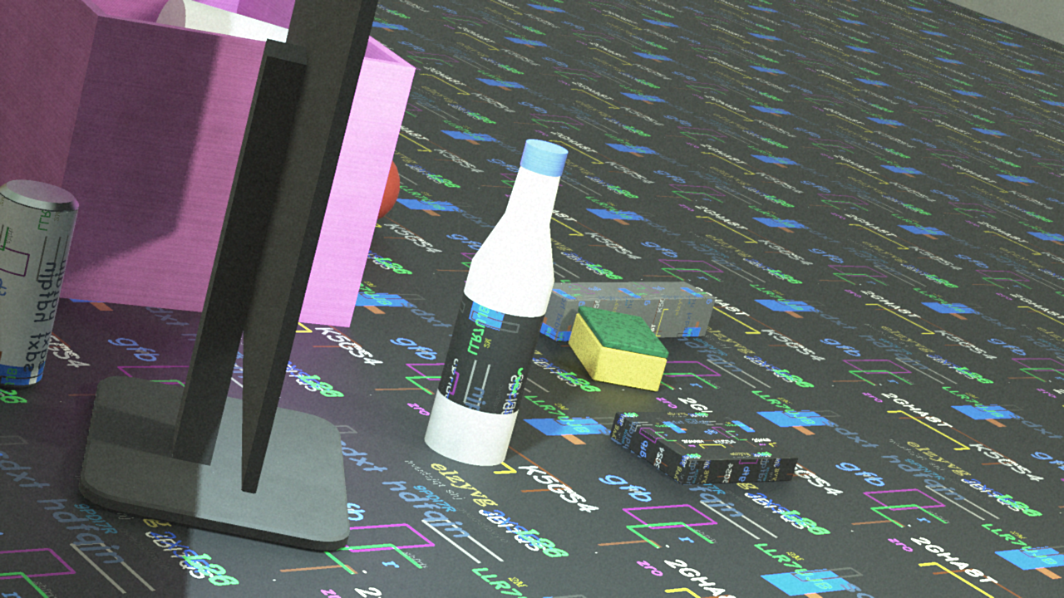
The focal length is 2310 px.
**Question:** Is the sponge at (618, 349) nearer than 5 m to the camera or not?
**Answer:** yes

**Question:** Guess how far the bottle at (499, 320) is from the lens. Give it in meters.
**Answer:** 1.62 m

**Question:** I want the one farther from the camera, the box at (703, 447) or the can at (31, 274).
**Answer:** the box

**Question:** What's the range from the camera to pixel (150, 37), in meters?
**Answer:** 1.71 m

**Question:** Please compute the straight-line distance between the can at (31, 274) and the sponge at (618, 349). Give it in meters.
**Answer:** 0.56 m

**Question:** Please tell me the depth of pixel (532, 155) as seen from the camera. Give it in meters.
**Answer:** 1.60 m

